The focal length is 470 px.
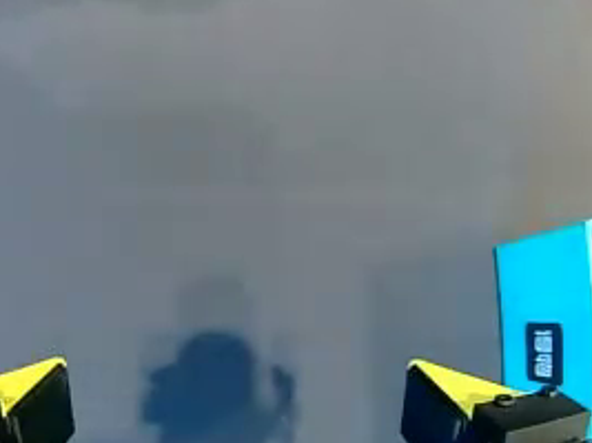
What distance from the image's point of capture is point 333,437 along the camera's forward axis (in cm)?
39.6

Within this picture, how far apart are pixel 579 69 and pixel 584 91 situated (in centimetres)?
3.2

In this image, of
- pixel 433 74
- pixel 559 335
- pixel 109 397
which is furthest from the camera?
pixel 433 74

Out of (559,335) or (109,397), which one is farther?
(109,397)

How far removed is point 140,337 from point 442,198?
31.3 centimetres

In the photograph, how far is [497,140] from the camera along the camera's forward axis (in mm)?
472

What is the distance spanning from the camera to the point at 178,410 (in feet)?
1.241

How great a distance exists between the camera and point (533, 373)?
1.242 ft

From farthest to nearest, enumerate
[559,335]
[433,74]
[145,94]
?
[433,74], [145,94], [559,335]

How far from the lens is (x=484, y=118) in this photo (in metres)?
0.474

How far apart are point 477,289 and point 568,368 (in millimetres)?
133

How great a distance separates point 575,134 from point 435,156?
0.212 m

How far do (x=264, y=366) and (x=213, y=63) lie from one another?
0.956ft

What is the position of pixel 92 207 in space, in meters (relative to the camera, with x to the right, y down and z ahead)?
(-0.184, -0.012, 0.395)

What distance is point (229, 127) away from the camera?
0.427 metres

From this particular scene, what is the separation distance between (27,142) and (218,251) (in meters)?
0.216

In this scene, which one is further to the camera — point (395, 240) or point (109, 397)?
point (395, 240)

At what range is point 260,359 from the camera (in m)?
0.397

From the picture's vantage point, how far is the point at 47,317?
14.63 inches

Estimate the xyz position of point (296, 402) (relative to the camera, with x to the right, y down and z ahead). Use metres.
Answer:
(0.003, 0.161, 0.396)

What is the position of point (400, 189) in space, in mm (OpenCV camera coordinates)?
(101, -30, 444)

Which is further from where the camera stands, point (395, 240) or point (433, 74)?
point (433, 74)

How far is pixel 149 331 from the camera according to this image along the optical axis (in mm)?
386
